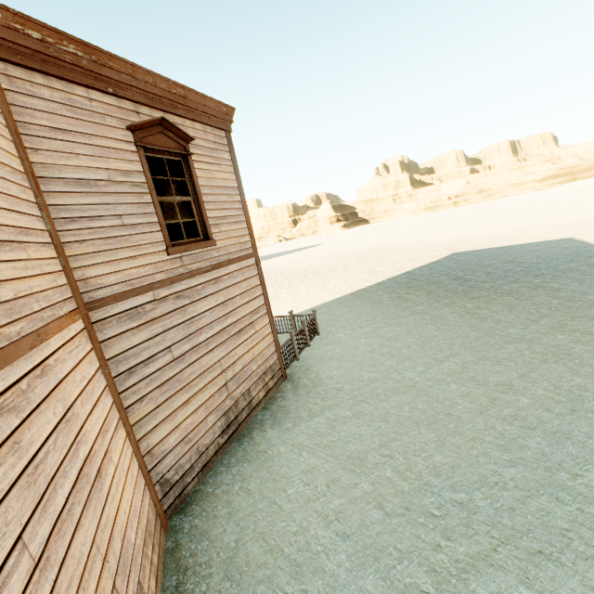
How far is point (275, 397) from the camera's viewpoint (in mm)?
7734

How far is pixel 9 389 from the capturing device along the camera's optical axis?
7.14 ft

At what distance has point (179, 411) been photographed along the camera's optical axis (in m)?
5.18

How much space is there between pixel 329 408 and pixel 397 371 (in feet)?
7.16

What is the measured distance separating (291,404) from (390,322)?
555 cm

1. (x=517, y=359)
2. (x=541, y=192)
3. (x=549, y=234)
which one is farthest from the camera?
(x=541, y=192)

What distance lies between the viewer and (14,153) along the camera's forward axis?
3.27 metres

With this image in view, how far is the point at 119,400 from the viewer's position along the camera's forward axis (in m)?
4.17

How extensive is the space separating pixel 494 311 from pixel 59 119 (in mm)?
12063

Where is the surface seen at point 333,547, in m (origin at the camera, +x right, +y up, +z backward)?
(0.49, -3.31, -3.93)

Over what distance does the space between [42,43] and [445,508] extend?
798cm

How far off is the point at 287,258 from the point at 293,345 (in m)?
33.8

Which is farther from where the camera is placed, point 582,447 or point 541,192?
point 541,192

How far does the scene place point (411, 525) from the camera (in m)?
3.99

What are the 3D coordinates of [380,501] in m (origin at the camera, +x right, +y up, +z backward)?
(1.25, -3.04, -4.41)

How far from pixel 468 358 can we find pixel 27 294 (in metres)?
8.64

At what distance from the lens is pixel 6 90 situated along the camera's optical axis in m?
3.39

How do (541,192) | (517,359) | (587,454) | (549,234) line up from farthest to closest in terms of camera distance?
(541,192)
(549,234)
(517,359)
(587,454)

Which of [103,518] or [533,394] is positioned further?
[533,394]

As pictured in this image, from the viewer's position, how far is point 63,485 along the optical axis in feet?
8.13

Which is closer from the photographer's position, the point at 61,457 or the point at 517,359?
the point at 61,457

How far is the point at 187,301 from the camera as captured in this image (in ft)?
18.2

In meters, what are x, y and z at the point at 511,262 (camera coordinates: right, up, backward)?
(11.54, 1.87, -15.95)
